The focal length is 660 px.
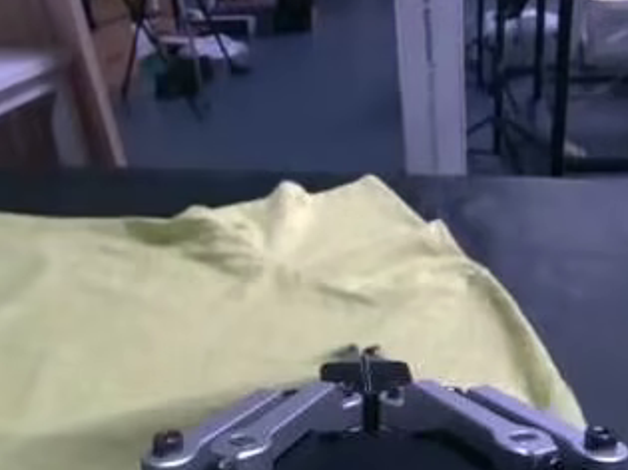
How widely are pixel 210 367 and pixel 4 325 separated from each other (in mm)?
153

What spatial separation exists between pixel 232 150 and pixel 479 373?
277.3 centimetres

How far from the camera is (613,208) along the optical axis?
1.566 ft

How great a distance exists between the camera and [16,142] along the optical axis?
4.374 ft

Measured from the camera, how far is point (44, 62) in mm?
1214

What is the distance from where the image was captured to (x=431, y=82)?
1.148 m

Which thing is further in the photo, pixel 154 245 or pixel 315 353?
pixel 154 245

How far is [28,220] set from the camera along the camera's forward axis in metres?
0.561

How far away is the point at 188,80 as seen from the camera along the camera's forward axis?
379.3 centimetres

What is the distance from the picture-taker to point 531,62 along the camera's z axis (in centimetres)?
349.6

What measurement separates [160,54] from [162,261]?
3.608 meters

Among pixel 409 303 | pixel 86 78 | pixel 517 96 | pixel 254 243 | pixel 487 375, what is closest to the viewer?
pixel 487 375

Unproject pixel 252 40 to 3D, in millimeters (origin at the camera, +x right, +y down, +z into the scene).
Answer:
(-471, -1482, 4972)

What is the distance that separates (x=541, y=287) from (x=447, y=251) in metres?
0.070

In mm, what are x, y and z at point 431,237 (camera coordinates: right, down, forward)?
(83, 2, 461)

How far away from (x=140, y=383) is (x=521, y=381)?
0.202 m

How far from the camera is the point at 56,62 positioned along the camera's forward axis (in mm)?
1241

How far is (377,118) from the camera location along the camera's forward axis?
10.473ft

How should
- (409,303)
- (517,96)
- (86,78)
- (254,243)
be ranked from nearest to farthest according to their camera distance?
(409,303) < (254,243) < (86,78) < (517,96)

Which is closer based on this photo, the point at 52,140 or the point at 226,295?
the point at 226,295

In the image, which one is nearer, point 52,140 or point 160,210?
point 160,210

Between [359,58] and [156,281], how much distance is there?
3.956 m

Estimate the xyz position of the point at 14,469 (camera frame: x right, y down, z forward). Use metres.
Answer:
(-0.141, 0.111, 0.316)
